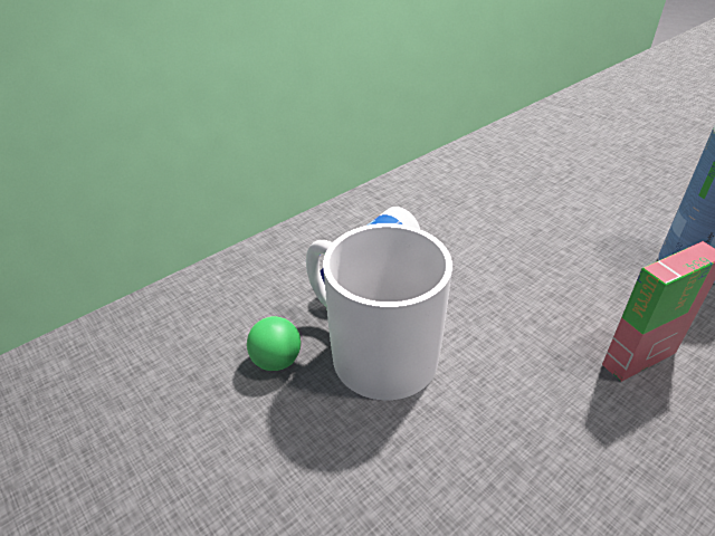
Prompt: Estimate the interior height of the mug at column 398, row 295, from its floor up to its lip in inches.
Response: About 3.7 in.

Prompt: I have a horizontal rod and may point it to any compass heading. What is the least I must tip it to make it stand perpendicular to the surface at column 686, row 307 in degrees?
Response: About 0°.

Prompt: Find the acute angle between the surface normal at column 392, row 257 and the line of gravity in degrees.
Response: About 90°.

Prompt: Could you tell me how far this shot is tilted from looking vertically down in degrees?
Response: About 49°.

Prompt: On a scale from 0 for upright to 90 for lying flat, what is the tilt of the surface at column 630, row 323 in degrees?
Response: About 0°.

